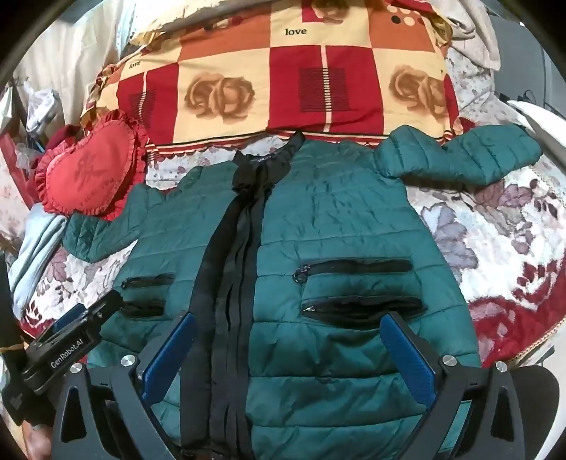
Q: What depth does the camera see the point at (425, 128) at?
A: Roughly 387 mm from the viewpoint.
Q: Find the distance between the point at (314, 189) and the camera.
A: About 308 mm from the camera.
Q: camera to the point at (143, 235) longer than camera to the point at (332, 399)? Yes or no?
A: Yes
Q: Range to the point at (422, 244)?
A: I'd estimate 201 mm.
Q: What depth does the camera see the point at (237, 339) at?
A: Depth: 182 mm.
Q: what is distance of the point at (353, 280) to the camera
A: Around 195 mm.
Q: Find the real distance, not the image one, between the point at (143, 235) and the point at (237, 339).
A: Around 282 mm.
